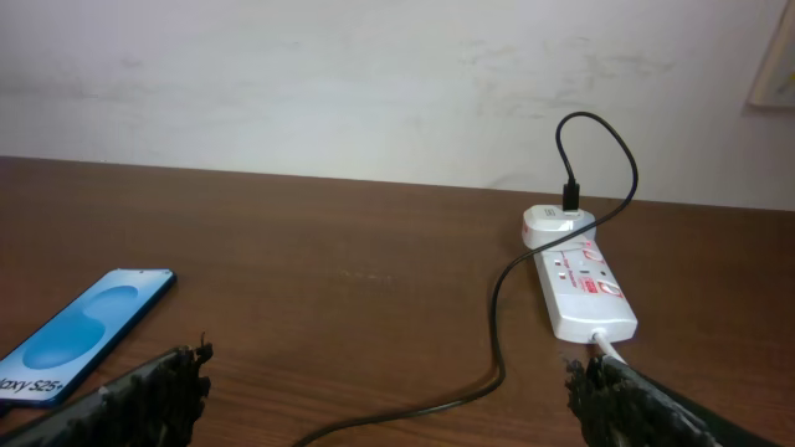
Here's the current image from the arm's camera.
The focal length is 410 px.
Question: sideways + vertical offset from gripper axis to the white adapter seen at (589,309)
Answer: You'd move 164 millimeters to the right and 138 millimeters down.

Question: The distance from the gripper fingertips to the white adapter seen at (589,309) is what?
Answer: 299 millimeters, roughly.

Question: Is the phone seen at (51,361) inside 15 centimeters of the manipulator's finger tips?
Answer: no

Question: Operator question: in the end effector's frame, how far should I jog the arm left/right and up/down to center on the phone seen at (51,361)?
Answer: To center the phone seen at (51,361) on the tool axis, the gripper moves 271 millimeters to the left and 160 millimeters down.

